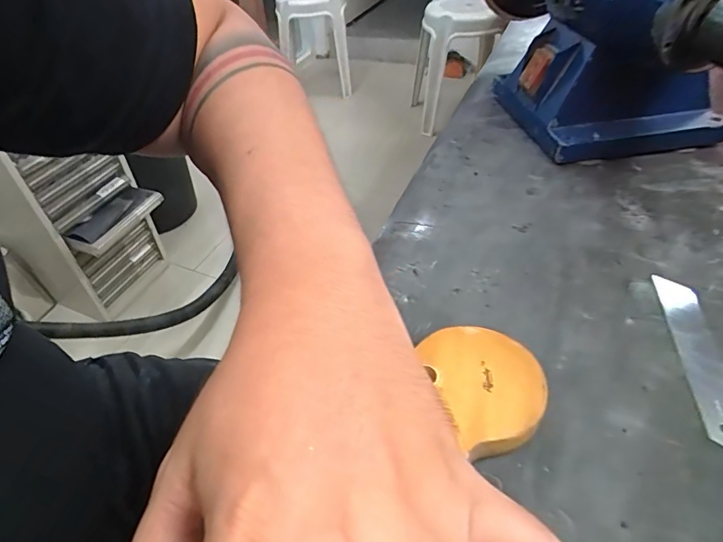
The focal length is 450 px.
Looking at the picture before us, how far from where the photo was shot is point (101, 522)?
1.039 feet

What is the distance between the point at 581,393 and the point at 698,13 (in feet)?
0.75

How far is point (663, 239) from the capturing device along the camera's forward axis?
296 millimetres

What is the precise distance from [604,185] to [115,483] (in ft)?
1.40

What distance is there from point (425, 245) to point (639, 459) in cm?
15.5

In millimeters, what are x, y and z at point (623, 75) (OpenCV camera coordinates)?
(180, -136, 336)

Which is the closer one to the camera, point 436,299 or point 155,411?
point 436,299

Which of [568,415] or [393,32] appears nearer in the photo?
[568,415]

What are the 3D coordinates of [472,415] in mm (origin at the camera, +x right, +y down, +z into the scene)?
(45, 60, 194)

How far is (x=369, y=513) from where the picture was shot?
0.12 meters

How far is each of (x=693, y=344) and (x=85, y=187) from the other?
1252 mm

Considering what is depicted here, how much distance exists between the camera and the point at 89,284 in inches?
44.78

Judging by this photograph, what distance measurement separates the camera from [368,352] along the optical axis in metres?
0.16

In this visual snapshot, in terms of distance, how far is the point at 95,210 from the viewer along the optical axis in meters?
1.12

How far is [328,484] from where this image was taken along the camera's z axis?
0.401 ft

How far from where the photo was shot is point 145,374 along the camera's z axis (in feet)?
1.30

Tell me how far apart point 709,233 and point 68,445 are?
46.9 cm

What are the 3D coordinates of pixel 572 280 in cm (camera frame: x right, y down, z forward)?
(11.8, 0.5, 27.1)

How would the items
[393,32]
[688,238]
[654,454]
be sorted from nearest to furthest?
[654,454] → [688,238] → [393,32]

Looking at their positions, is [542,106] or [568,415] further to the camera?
[542,106]

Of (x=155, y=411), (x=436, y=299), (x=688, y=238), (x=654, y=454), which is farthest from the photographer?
(x=155, y=411)

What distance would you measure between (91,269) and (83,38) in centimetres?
109.0

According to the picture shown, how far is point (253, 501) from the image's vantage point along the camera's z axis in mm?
114
